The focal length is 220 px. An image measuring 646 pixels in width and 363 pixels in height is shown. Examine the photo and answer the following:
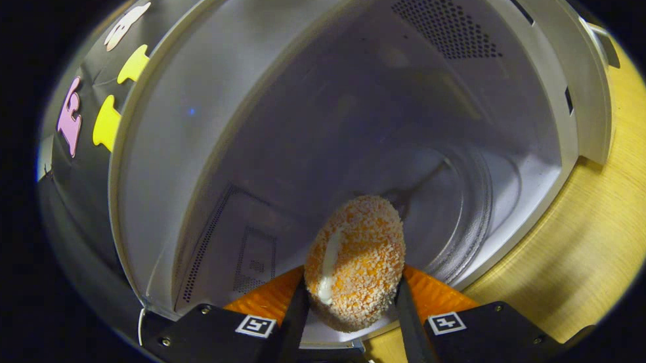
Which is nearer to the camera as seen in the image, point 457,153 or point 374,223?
point 374,223

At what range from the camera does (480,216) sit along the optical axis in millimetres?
126

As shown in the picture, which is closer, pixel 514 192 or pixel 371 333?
pixel 514 192

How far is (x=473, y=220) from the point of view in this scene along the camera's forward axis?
0.130 meters

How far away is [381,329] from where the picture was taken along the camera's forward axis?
5.56 inches

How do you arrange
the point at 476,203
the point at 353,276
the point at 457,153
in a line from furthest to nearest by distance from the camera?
the point at 457,153 → the point at 476,203 → the point at 353,276

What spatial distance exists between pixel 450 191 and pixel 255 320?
0.602 feet

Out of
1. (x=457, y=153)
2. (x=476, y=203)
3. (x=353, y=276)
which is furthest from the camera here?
(x=457, y=153)

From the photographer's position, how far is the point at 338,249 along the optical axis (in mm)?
103

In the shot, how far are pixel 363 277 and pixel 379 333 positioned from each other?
0.122 metres

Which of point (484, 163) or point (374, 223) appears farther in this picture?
point (484, 163)

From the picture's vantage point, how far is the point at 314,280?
10.3 cm

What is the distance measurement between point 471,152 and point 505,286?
144mm

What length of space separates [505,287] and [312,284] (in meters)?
0.153

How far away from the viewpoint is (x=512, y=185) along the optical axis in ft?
0.363

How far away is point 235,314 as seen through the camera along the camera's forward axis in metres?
0.068

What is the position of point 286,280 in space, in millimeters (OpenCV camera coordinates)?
(-24, 68, 113)

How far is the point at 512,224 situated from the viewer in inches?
3.82

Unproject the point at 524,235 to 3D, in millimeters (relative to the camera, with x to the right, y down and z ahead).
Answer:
(146, 47, 96)

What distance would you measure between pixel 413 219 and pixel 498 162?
102 mm

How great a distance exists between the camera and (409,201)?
0.204 metres

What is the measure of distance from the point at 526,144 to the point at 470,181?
0.065 metres

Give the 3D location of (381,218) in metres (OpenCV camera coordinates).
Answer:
(0.032, 0.023, 0.111)
